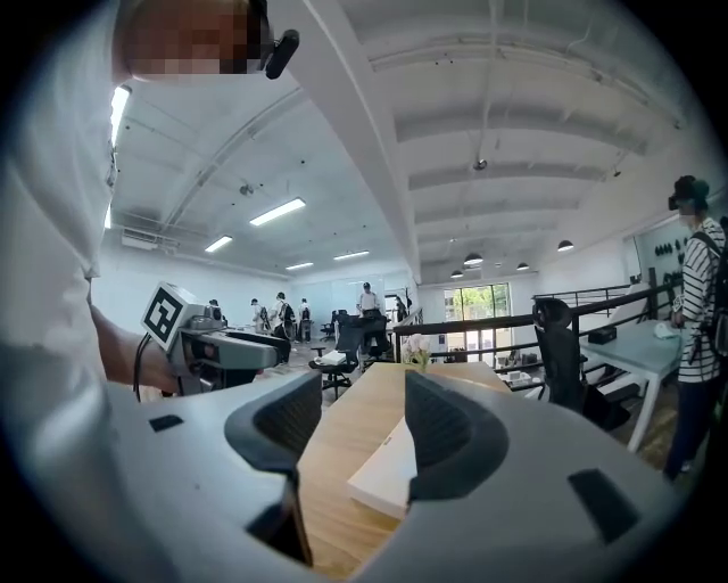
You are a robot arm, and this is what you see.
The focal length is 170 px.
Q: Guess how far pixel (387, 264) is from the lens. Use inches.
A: 228 in.
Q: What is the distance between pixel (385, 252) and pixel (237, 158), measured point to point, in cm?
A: Straight line: 485 cm.
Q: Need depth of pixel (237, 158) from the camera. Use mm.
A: About 2042 mm from the camera.
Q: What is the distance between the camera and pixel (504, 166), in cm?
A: I'd say 248 cm.
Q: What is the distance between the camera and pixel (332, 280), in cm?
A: Its depth is about 605 cm.
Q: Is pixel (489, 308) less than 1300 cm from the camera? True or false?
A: true
